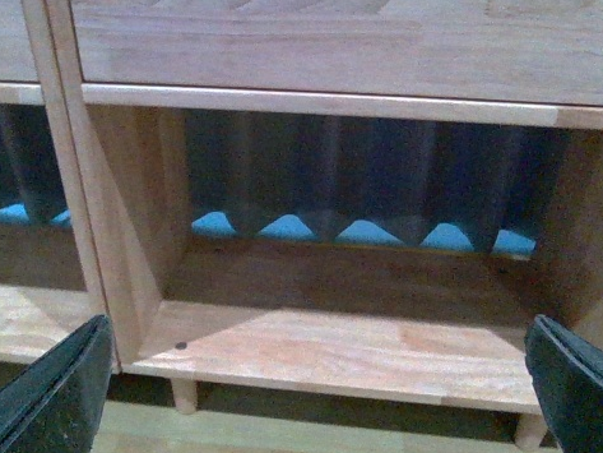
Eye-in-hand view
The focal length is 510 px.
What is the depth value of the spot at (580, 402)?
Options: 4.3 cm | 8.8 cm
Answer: 8.8 cm
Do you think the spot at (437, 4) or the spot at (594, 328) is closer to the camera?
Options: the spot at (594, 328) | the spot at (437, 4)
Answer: the spot at (437, 4)
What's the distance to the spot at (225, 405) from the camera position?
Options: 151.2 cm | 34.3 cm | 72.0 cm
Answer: 72.0 cm
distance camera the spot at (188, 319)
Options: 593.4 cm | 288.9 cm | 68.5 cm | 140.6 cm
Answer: 68.5 cm
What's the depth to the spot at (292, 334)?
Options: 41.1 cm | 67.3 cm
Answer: 67.3 cm
